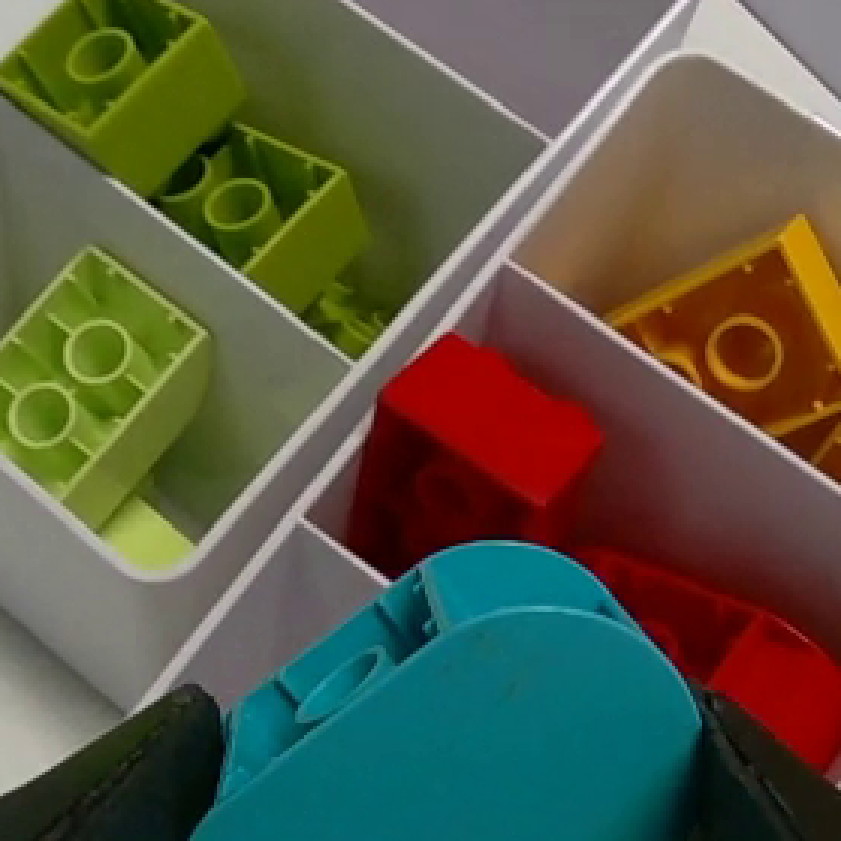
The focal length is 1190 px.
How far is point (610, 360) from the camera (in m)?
0.194
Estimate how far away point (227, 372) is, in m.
0.229
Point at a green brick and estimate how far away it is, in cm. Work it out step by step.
Position in the image: (125, 70)
Endpoints: (49, 16), (212, 137)
Size in pixels = √((212 − 49)² + (137 − 16)²) = 203 px
True size ≈ 3.8 cm
Distance = focal length × true size / size in pixels = 1190 × 3.8 / 203 = 22.3 cm
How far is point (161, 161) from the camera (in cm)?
22.2
